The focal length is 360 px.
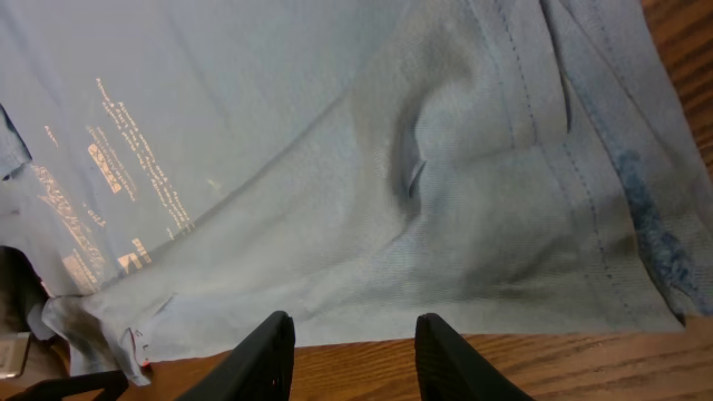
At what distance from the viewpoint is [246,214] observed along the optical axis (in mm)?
212

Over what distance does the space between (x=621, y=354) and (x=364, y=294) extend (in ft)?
0.35

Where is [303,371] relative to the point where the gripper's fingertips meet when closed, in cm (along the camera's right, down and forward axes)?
(-3.4, 8.2, 15.0)

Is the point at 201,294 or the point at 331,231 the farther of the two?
the point at 201,294

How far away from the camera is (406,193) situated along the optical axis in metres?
0.15

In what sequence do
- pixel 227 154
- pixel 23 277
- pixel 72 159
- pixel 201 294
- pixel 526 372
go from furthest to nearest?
pixel 23 277, pixel 72 159, pixel 201 294, pixel 227 154, pixel 526 372

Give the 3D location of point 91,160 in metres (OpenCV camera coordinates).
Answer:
(-0.215, -0.031, 0.294)

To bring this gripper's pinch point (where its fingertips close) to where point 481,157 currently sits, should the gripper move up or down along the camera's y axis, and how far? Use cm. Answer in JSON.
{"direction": "up", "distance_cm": 5.0}

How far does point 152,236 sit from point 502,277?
0.864 feet

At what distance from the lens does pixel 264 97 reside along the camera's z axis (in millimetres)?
172

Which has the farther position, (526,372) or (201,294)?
(201,294)

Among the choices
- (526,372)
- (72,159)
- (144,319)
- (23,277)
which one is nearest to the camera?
(526,372)

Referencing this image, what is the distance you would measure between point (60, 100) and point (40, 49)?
1.47 inches

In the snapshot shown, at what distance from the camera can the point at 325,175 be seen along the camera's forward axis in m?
0.17

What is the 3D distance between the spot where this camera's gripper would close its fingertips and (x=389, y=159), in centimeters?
7.6

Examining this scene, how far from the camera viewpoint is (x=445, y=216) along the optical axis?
5.74 inches

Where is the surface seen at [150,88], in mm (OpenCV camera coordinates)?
(-122, -66, 216)

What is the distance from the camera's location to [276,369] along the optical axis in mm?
80

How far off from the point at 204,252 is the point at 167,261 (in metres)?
0.06

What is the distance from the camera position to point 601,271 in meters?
0.12

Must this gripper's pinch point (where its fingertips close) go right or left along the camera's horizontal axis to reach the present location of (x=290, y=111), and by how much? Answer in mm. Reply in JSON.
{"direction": "left", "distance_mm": 29}

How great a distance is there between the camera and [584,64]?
0.341 feet

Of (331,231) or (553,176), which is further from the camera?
(331,231)

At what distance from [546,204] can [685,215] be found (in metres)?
0.04

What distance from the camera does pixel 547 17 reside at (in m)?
0.10

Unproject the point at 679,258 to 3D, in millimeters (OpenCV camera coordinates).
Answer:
(100, 18, 109)

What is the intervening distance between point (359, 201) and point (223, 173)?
0.09m
